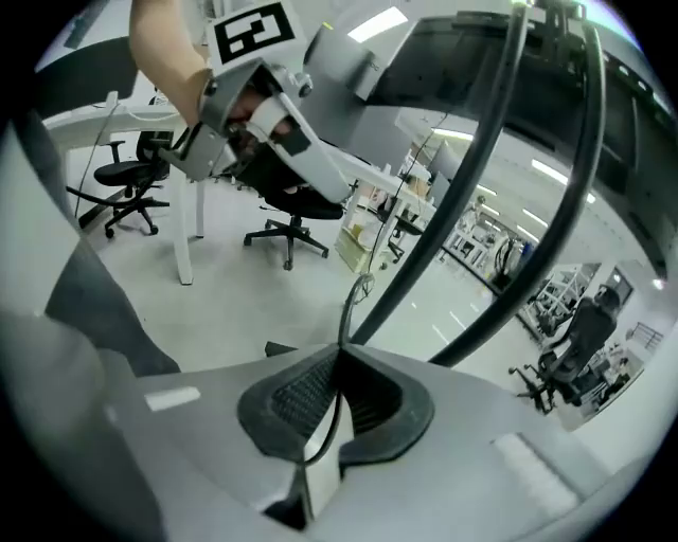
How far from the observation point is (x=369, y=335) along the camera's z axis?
1.453ft

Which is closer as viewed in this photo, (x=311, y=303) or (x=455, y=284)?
(x=311, y=303)

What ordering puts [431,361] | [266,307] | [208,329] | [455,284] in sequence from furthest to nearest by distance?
1. [455,284]
2. [266,307]
3. [208,329]
4. [431,361]

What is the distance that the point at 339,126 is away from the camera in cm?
51.3

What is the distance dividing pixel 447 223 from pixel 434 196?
3.534 feet

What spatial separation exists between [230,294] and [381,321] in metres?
0.717

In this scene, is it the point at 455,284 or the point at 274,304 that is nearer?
the point at 274,304

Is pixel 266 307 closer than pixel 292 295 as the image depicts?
Yes

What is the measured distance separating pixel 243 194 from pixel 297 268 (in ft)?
5.279

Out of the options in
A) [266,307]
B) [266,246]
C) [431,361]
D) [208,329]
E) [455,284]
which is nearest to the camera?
[431,361]

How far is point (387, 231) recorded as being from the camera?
3.610 ft

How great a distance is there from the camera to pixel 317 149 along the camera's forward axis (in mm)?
114

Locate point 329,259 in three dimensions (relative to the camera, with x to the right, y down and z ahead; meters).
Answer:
(-0.112, -0.072, 1.316)

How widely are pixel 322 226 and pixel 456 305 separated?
1851mm

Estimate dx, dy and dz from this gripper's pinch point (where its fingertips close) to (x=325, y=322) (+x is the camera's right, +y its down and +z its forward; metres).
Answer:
(-0.085, 0.228, 0.698)

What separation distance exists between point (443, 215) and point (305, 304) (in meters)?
0.759

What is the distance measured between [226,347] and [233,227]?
1025mm

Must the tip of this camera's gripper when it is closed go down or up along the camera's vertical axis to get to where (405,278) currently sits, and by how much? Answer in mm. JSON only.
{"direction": "up", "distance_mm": 29}

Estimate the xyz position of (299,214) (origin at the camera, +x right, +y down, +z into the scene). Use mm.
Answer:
(-248, -305, 853)

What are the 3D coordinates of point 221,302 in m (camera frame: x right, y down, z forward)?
(-0.571, 0.158, 0.637)

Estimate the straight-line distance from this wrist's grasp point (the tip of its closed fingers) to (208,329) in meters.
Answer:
0.708

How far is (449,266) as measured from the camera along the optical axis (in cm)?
302.0

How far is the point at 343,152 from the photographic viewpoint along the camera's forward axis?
59.3cm

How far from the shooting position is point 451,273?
2651 millimetres

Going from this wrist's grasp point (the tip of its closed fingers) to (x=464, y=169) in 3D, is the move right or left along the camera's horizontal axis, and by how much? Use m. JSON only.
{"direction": "right", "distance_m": 0.239}

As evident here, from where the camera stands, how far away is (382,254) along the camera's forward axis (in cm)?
130.8

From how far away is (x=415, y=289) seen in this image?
5.039 ft
